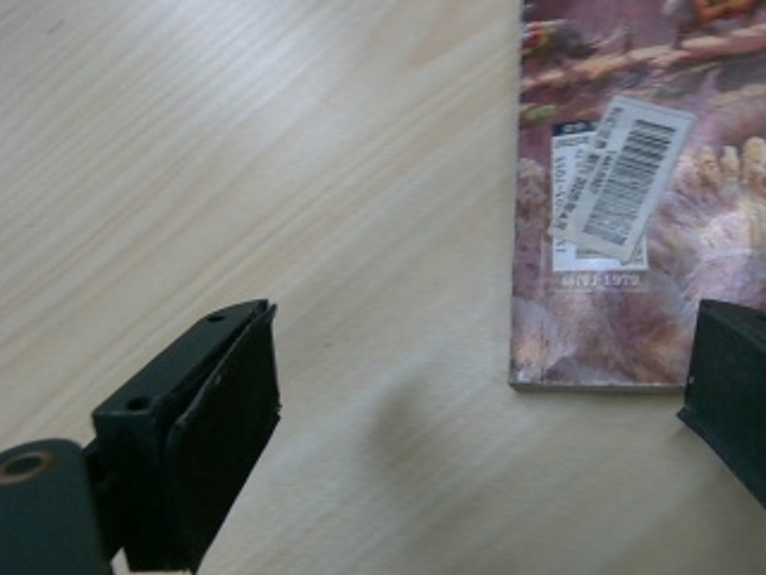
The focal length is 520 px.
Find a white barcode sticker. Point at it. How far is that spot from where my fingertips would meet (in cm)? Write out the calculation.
Where the fingertips would meet: at (484, 322), depth ≈ 11.4 cm
White barcode sticker: at (628, 161), depth ≈ 12.6 cm
Forward = object depth - fingertip depth = 12.6 - 11.4 = 1.2 cm
Right of the fingertips ≈ 3.6 cm
Down from the fingertips ≈ -3.8 cm
Distance = sqrt(forward^2 + right^2 + down^2) = sqrt(1.2^2 + 3.6^2 + (-3.8)^2) = 5.4 cm
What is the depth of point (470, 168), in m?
0.14
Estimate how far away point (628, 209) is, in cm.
12.3
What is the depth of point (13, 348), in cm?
16.3
